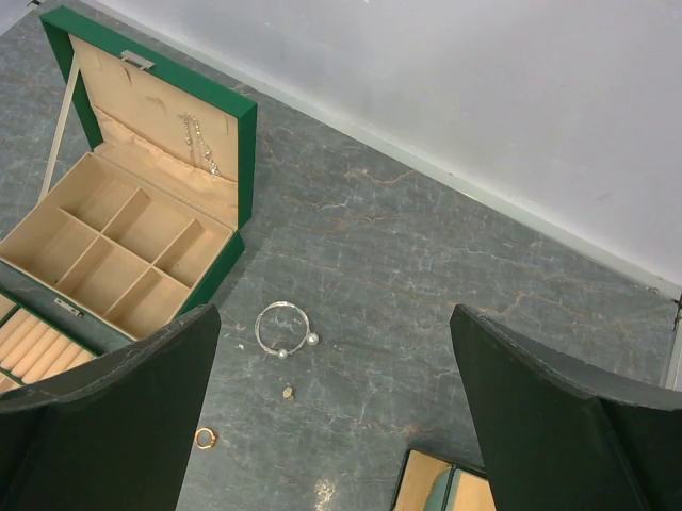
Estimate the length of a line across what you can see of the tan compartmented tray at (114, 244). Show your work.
Actual span: about 21.6 cm
Edges: (44, 200), (191, 290)
Apparent span = sqrt((191 - 44)^2 + (290 - 200)^2) = 172 px
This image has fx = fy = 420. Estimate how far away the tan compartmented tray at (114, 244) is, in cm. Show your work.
Distance from the camera = focal length * actual span / apparent span = 420 * 21.6 / 172 = 52.7 cm
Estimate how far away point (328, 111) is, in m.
0.651
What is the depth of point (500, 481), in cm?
10.7
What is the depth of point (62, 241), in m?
0.544
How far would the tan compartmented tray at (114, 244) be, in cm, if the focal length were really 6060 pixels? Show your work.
Distance from the camera = focal length * actual span / apparent span = 6060 * 21.6 / 172 = 761.0 cm
